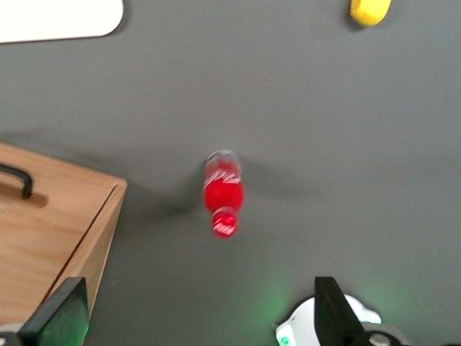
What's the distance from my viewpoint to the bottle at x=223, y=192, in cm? 46.8
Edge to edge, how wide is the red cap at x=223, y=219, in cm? 2.9
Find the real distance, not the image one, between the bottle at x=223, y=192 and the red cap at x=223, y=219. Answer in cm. 5.2
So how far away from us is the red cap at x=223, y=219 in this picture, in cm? 42.2
